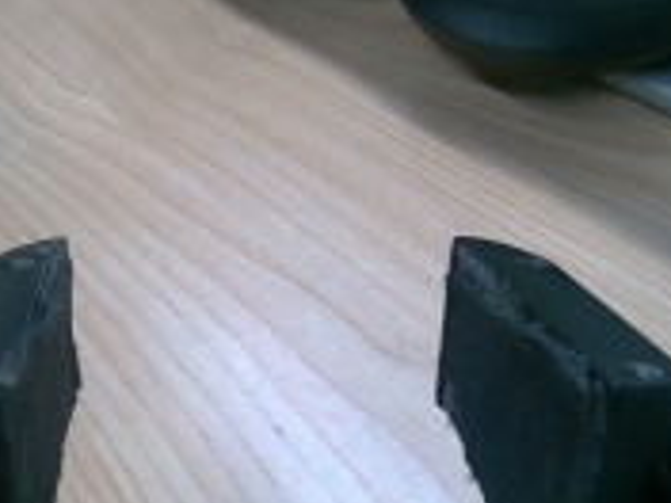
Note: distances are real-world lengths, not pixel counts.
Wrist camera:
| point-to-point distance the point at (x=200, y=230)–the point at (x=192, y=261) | 1.1 centimeters |
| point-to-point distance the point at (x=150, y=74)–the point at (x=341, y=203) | 9.7 centimeters |
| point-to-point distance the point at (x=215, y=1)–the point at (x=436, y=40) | 10.9 centimeters |
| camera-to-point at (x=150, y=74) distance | 29.0 centimeters |
